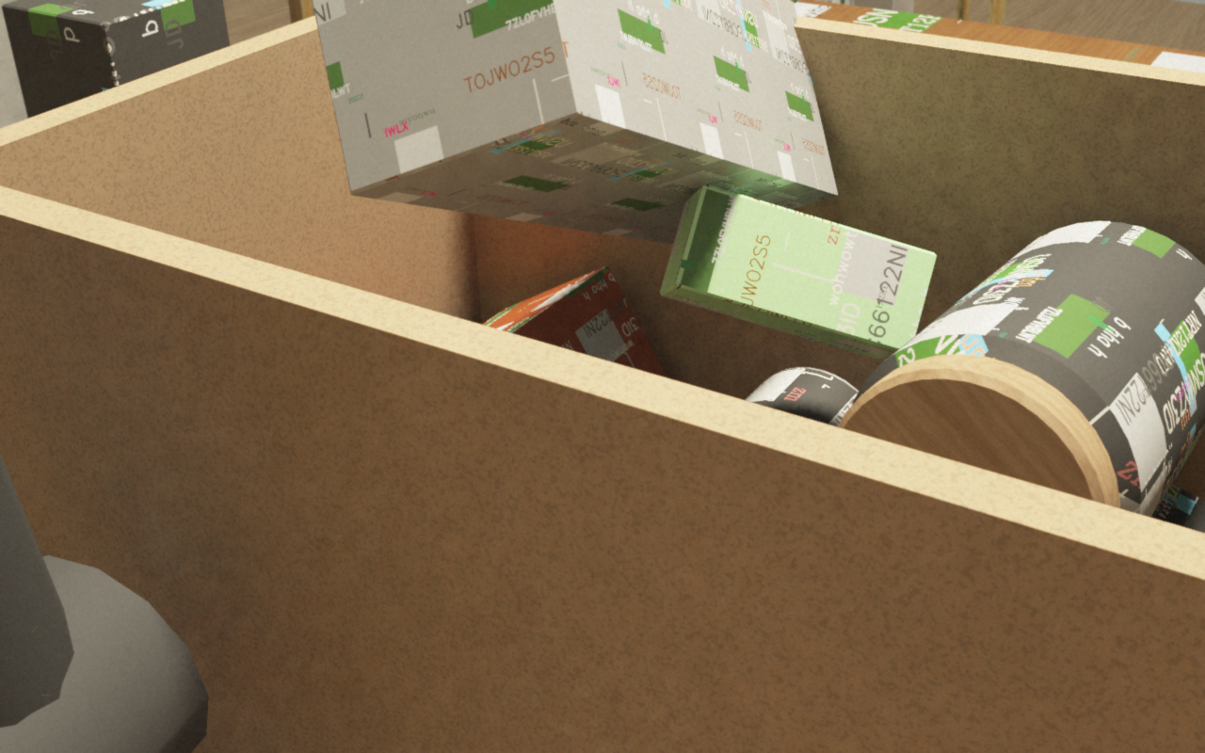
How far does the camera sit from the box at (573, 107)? 31.4 cm
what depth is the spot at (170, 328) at 34.0 cm
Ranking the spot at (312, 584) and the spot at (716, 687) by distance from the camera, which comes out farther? the spot at (312, 584)
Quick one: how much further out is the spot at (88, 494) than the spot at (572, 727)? 7.4 cm
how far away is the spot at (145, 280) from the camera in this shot 33.7 cm
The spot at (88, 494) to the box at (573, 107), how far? 18.8 cm
